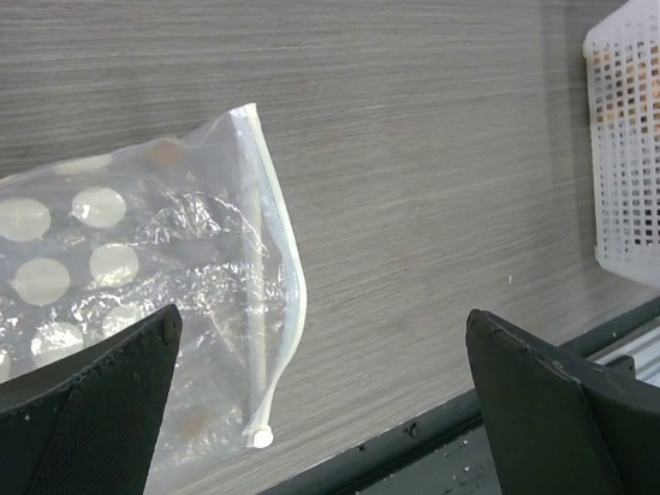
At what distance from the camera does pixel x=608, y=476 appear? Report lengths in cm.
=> Estimated at 7.4 cm.
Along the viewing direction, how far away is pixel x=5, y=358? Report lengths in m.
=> It's 0.283 m away.
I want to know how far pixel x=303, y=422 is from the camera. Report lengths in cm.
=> About 37.9 cm from the camera.
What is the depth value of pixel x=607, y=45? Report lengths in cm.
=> It's about 49.6 cm away.
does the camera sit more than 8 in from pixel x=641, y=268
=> Yes
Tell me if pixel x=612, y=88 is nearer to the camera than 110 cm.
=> Yes
